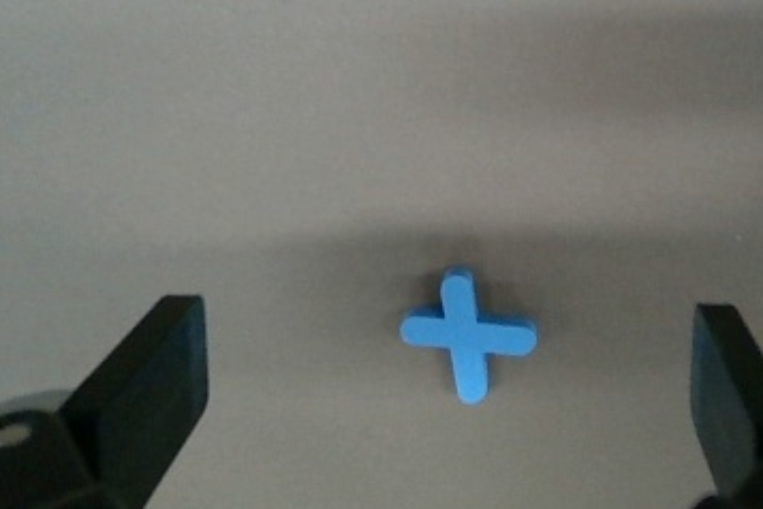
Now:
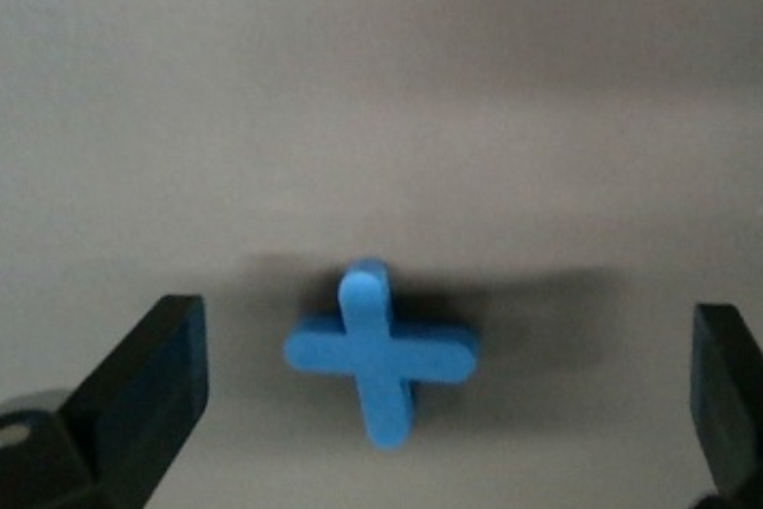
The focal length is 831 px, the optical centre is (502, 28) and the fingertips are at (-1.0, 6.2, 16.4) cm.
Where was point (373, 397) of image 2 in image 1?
[463, 366]
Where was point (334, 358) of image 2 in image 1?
[435, 335]
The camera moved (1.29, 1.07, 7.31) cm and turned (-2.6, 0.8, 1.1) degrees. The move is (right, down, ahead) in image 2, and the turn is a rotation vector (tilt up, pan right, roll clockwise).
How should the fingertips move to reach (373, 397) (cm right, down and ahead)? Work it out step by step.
Match in image 1: (463, 366)
Lens distortion: small
Without the rotation = (463, 366) rotated by (2.6, -0.8, -1.1) degrees = (458, 324)
Shift in x = 458 - 373 = 85 px
Pixels from centre = 458 - 502 = -44 px
Depth = (focal length * move right - pixels from centre * move ahead) / shift = (831 * 1.29 - (-44) * 7.31) / 85 = (1071.99 - (-321.64)) / 85 = 1393.63 / 85 = 16.4 cm
Right of the camera = (x - centre x) * depth / focal length = (373 - 502) * 16.4 / 831 = -2.5 cm
Down from the camera = (y - centre y) * depth / focal length = (397 - 28) * 16.4 / 831 = 7.3 cm
From the fingertips = (right, down, depth) - fingertips = (-2.5, 7.3, 16.4) - (-1.0, 6.2, 16.4) = (-1.5, 1.1, 0.0) cm
Between the fingers? maybe
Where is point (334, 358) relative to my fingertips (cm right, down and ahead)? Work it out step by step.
Match in image 1: (435, 335)
Lens distortion: small
Without the rotation = (435, 335) rotated by (2.6, -0.8, -1.1) degrees = (430, 294)
Shift in x = 430 - 334 = 96 px
Pixels from centre = 430 - 502 = -72 px
Depth = (focal length * move right - pixels from centre * move ahead) / shift = (831 * 1.29 - (-72) * 7.31) / 96 = (1071.99 - (-526.32)) / 96 = 1598.31 / 96 = 16.6 cm
Right of the camera = (x - centre x) * depth / focal length = (334 - 502) * 16.6 / 831 = -3.4 cm
Down from the camera = (y - centre y) * depth / focal length = (358 - 28) * 16.6 / 831 = 6.6 cm
From the fingertips = (right, down, depth) - fingertips = (-3.4, 6.6, 16.6) - (-1.0, 6.2, 16.4) = (-2.4, 0.4, 0.2) cm
Between the fingers? maybe
